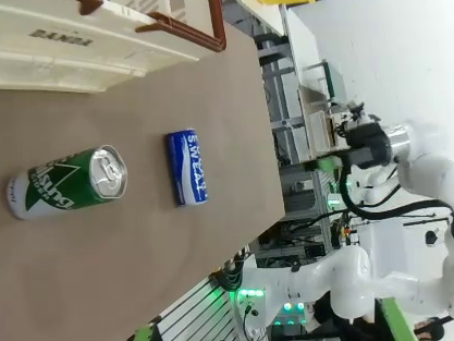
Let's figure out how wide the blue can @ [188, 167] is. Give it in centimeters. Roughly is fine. 5 centimeters
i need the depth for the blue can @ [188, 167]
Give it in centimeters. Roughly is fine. 67 centimeters
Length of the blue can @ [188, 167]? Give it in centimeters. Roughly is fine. 13 centimeters
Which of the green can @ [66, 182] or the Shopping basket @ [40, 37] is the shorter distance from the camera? the Shopping basket
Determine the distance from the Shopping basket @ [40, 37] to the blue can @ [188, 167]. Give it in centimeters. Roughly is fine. 41 centimeters
